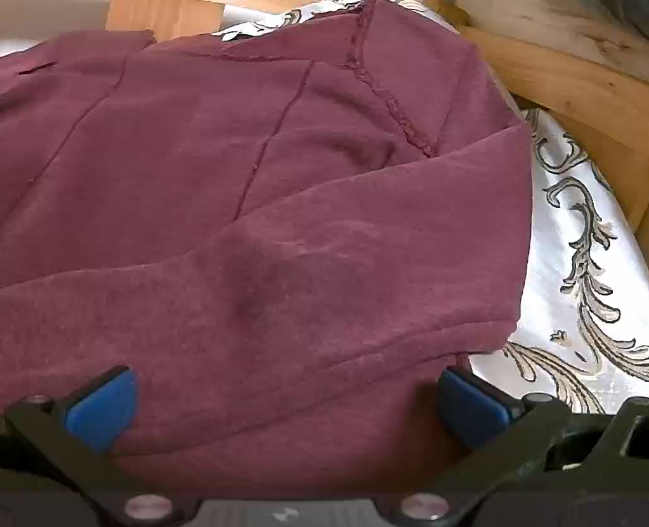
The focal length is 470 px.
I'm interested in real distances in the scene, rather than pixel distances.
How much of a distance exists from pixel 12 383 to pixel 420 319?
0.15 meters

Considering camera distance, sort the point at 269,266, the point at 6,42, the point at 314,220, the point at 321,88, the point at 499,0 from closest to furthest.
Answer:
1. the point at 269,266
2. the point at 314,220
3. the point at 321,88
4. the point at 6,42
5. the point at 499,0

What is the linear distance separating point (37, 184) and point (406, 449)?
21.2cm

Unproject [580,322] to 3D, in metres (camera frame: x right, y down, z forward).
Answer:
(0.143, 0.033, 0.234)

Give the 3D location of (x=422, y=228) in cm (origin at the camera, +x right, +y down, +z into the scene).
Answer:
(4.8, -1.7, 22.4)

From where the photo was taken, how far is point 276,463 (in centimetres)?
13.1

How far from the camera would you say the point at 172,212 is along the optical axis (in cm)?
22.5

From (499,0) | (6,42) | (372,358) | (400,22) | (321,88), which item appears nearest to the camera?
(372,358)

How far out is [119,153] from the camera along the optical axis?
0.772 feet

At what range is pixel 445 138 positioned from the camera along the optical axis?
0.29m

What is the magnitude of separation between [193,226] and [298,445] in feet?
0.42

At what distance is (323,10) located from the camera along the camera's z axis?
359mm

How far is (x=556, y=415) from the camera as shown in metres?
0.08

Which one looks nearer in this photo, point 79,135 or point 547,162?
point 79,135

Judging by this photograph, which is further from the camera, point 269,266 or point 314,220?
point 314,220

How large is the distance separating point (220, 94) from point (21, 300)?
18.1 cm

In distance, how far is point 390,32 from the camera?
327 mm

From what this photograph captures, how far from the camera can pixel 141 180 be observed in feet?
0.75

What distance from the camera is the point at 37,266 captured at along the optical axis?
0.581 feet

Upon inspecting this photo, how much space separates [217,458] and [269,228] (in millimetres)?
113

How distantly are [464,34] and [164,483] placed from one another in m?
0.51

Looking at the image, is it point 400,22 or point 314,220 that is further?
point 400,22

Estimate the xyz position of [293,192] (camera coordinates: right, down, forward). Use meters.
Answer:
(-0.016, -0.036, 0.239)
